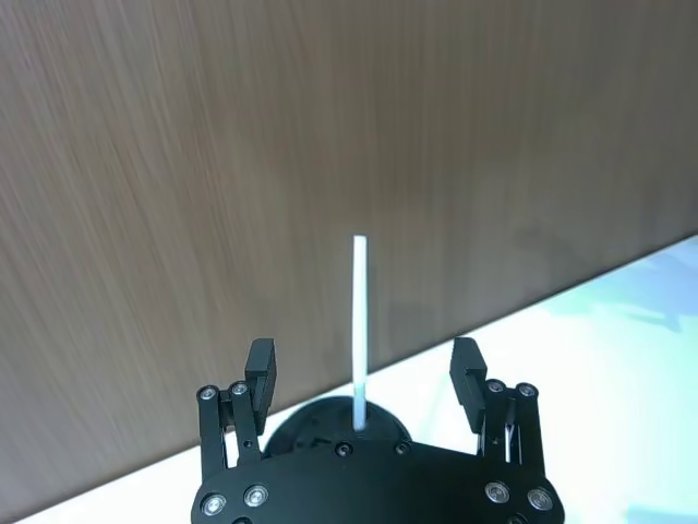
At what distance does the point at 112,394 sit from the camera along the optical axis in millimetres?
327

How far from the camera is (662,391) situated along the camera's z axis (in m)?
0.394

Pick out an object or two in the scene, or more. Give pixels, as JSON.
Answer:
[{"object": "straw", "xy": [359, 326]}]

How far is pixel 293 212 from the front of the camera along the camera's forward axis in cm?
33.4

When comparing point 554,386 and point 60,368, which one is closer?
point 60,368

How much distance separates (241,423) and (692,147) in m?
0.671

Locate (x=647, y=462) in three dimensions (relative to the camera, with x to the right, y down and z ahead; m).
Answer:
(0.233, 0.154, 0.331)

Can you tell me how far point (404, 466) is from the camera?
11.5 centimetres

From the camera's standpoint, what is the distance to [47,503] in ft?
1.106

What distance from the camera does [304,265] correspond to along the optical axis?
0.358 meters

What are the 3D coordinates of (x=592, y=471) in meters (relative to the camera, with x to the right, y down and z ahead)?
(0.189, 0.159, 0.327)

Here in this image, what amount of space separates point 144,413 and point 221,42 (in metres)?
0.284

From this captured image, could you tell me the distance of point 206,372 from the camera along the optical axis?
1.169 feet

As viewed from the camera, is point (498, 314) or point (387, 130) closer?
point (387, 130)

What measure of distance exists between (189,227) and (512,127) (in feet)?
0.986

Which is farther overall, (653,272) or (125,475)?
(653,272)

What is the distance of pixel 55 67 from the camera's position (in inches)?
9.15

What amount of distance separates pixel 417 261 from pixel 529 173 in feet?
0.494
